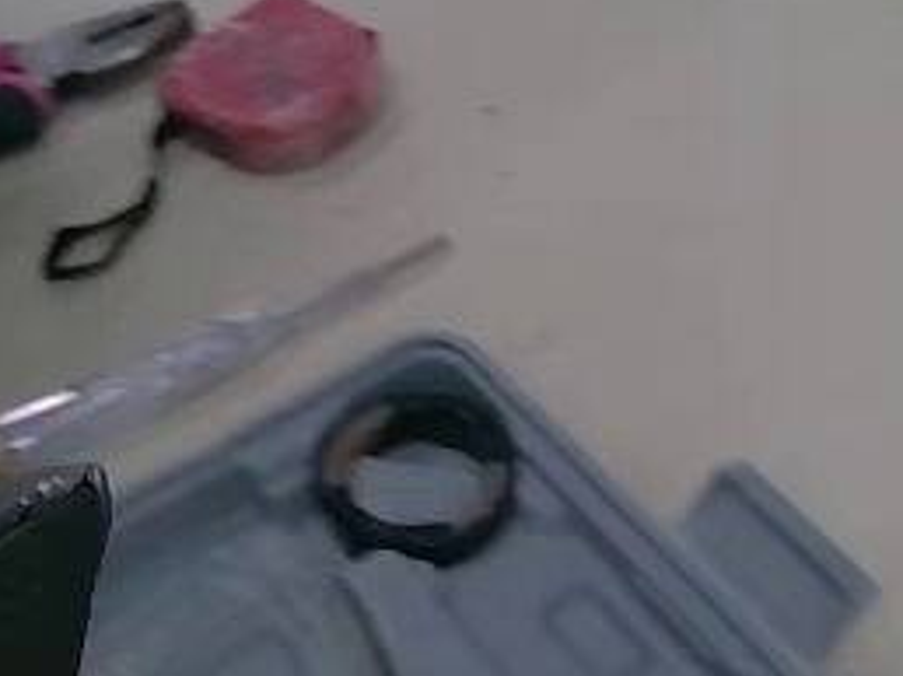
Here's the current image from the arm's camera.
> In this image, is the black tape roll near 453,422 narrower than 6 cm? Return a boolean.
true
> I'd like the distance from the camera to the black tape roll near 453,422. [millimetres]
roughly 311 mm
